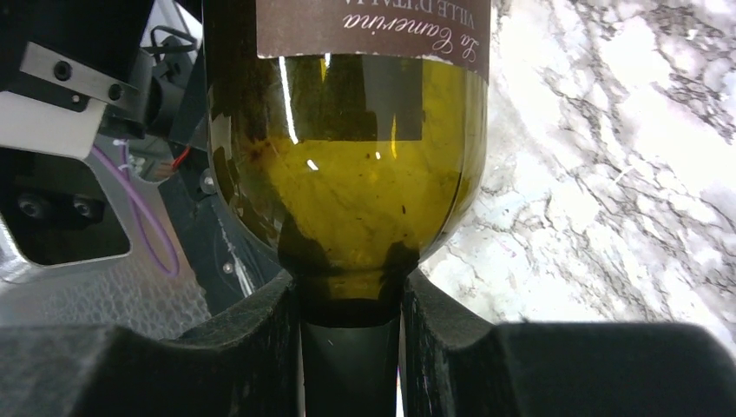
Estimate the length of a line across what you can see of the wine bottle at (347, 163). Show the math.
Actual span ≈ 7.1 cm
Opposite edges: (212, 163), (483, 163)
Span in pixels = 483 - 212 = 271 px
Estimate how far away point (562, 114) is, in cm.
32.3
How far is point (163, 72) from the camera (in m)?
0.442
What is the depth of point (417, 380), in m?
0.080
